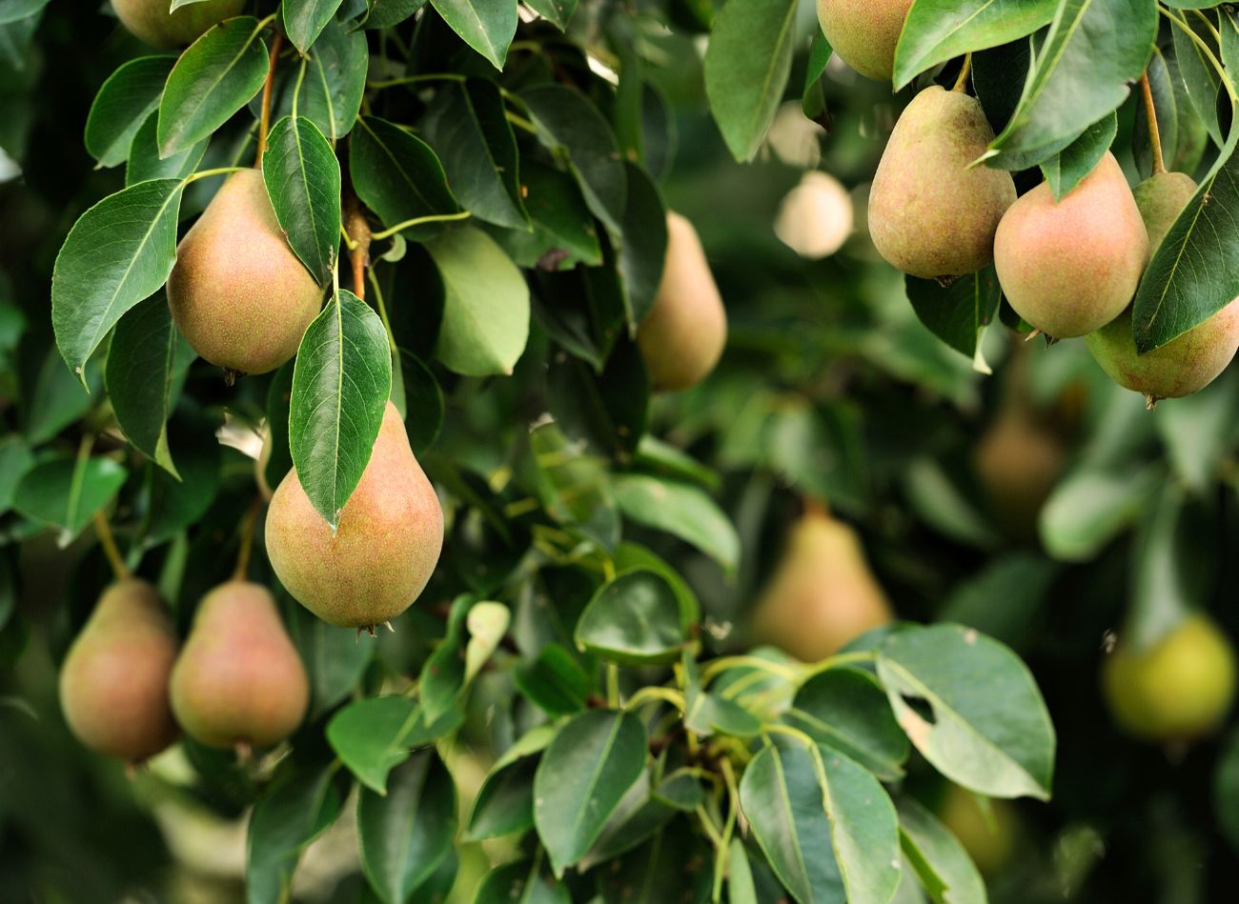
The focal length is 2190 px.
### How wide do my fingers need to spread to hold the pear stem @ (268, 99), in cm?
0.3 centimeters.

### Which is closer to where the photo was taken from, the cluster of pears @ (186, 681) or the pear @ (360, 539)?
The pear.

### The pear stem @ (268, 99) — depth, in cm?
82.1 centimeters.

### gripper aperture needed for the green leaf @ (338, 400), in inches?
1.2 inches.

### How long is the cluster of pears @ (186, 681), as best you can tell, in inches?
4.5 inches.

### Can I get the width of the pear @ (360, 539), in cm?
6.3 centimeters.

